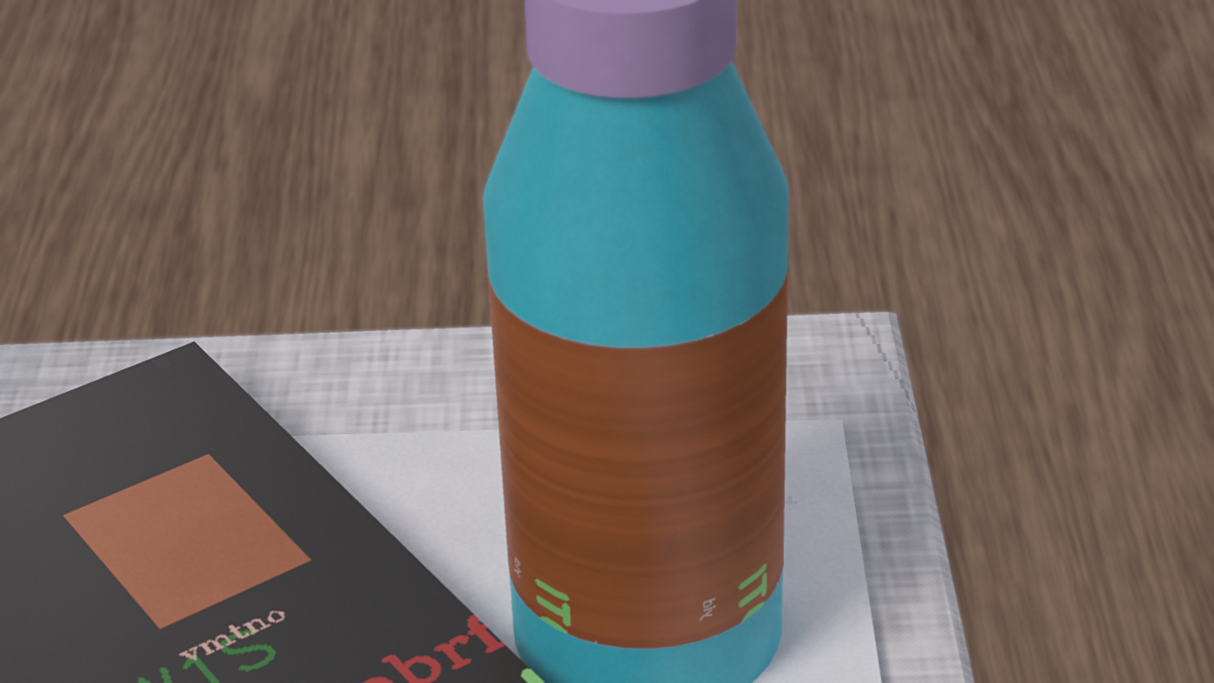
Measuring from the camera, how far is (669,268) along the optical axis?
0.344 m

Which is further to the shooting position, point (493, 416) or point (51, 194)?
point (51, 194)

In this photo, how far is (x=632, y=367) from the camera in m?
0.353

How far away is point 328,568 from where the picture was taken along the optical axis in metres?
0.406

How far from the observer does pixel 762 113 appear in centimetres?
208.2

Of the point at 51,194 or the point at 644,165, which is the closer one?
the point at 644,165

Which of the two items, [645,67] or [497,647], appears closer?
[645,67]

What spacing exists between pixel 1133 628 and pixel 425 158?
0.775 meters

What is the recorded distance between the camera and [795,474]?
443mm

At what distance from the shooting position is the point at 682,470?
36.4 centimetres

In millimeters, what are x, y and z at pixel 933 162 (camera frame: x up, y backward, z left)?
(148, -2006, -270)

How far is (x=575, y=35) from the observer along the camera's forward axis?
13.09 inches

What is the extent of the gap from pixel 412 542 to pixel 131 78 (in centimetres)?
179.9

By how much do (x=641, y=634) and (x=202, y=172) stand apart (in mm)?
1693

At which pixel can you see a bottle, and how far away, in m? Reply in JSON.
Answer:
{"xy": [640, 348], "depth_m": 0.350}

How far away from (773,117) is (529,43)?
1745 mm

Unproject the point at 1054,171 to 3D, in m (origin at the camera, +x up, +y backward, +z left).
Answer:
(0.140, -1.989, -0.367)

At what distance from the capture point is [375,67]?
2.170 meters
